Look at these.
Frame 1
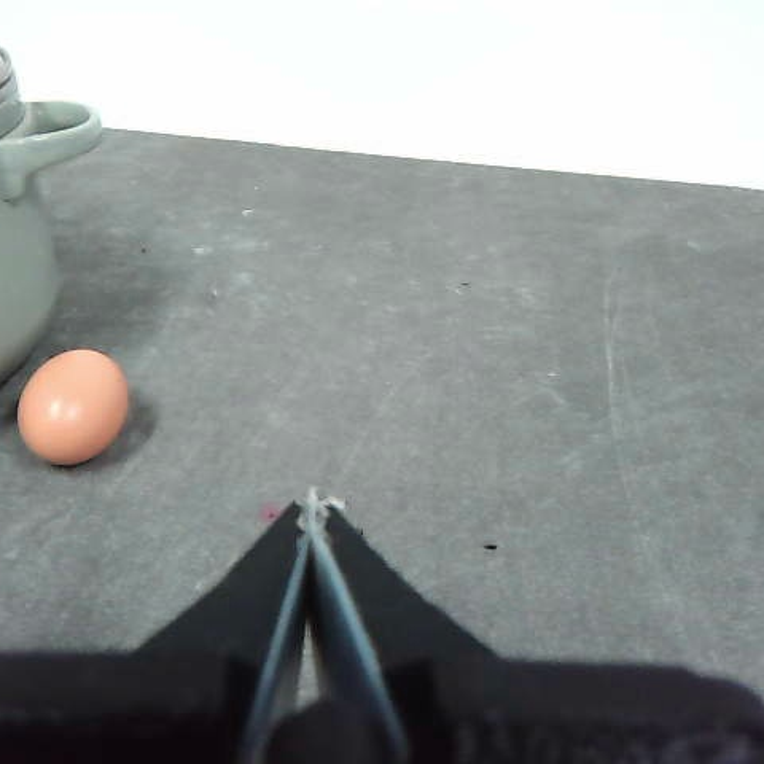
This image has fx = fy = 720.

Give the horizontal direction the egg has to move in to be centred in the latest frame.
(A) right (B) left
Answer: (A) right
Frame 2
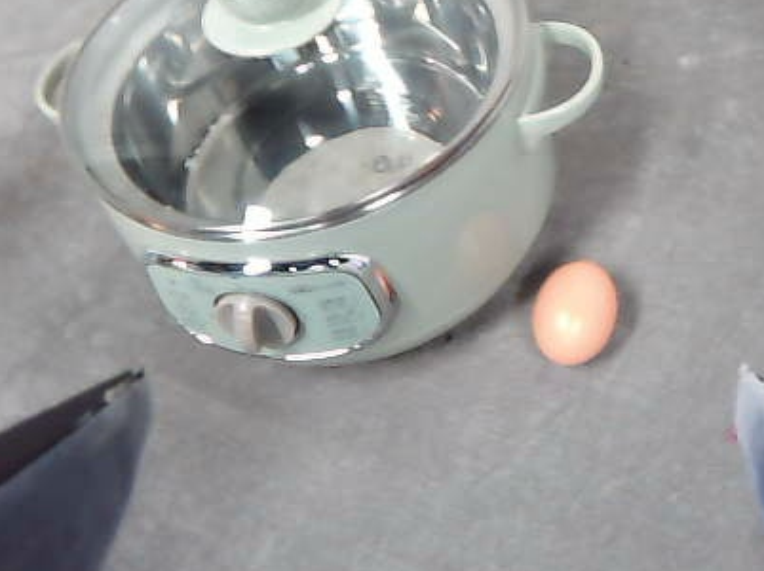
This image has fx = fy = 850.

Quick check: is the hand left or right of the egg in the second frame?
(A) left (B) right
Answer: (A) left
